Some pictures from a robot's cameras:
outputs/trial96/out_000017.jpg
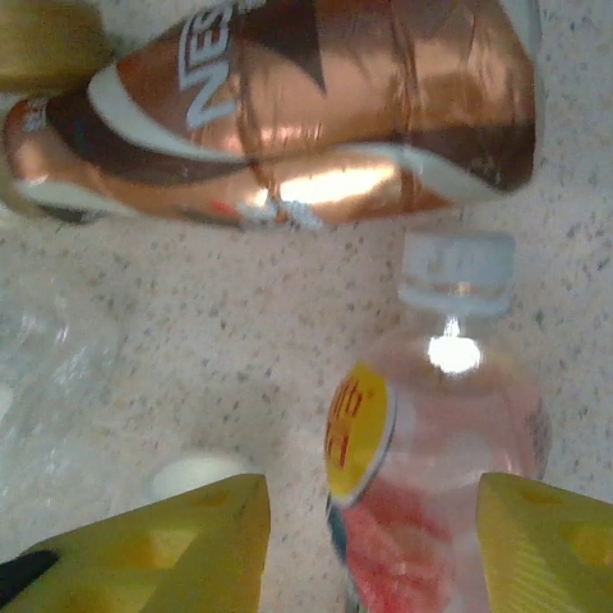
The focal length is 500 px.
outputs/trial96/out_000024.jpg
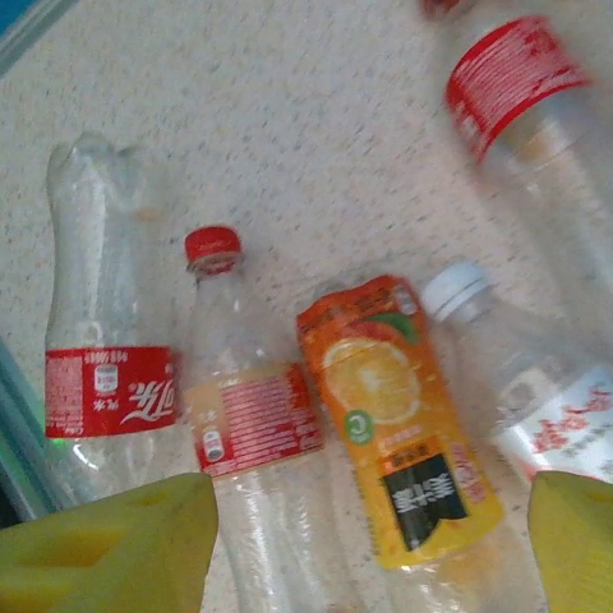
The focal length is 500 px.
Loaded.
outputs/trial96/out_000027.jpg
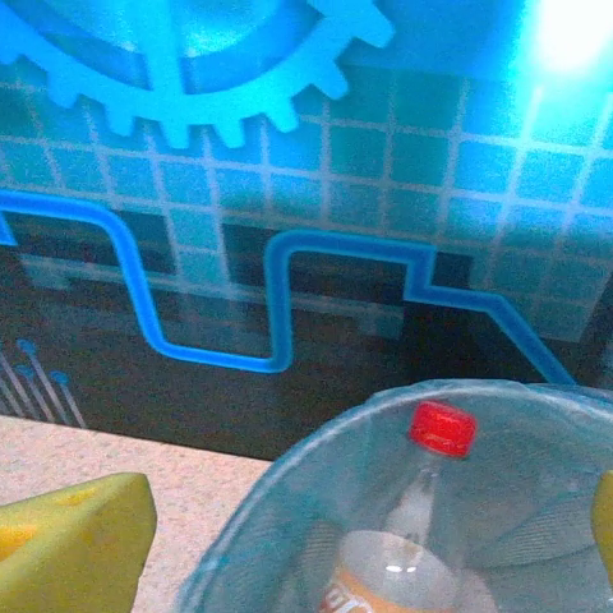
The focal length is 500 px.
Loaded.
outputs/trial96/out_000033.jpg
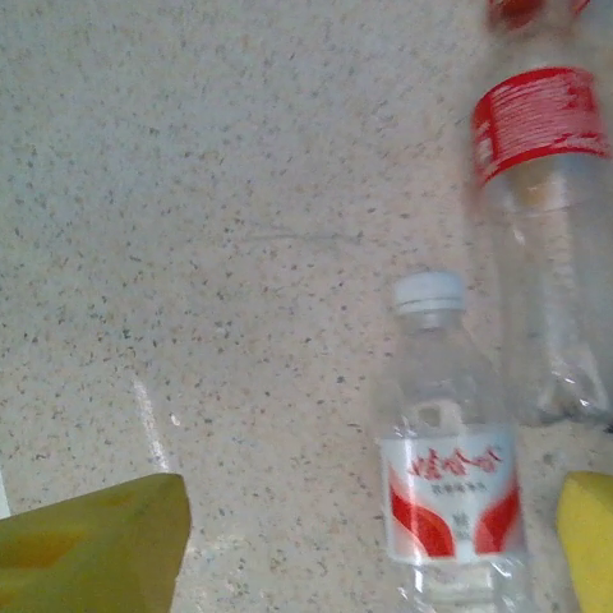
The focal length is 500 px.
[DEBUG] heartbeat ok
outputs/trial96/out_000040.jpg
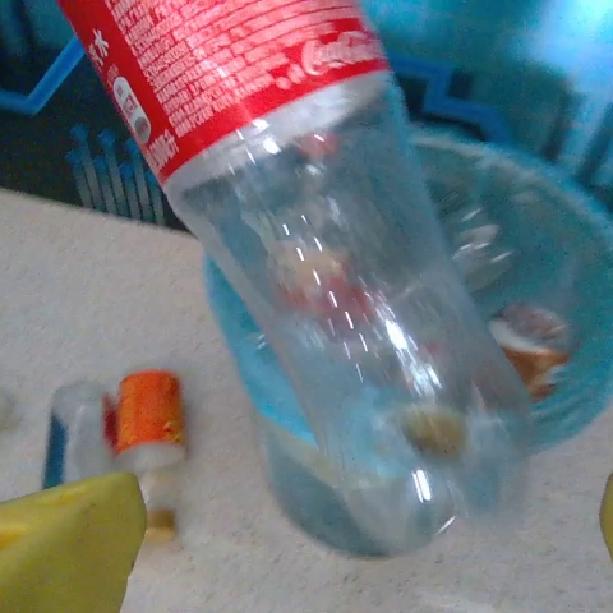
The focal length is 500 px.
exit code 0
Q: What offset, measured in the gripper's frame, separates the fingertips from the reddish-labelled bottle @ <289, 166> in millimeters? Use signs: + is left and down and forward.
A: +18, -53, +43
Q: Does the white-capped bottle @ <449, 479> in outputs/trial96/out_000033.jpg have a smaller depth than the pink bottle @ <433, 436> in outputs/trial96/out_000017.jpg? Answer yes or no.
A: No
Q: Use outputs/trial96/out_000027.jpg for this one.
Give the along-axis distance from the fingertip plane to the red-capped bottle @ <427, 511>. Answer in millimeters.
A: 106
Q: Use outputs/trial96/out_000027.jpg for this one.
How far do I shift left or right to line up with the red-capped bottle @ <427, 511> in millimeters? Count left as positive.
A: -28
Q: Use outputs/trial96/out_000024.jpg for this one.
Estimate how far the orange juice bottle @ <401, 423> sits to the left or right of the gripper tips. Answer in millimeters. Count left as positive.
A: -14
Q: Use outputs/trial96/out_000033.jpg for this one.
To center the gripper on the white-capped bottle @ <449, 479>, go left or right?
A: right
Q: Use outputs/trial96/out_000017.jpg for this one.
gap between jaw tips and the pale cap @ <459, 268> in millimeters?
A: 59
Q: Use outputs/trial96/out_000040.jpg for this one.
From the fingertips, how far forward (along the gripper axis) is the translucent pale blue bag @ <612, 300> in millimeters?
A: 206
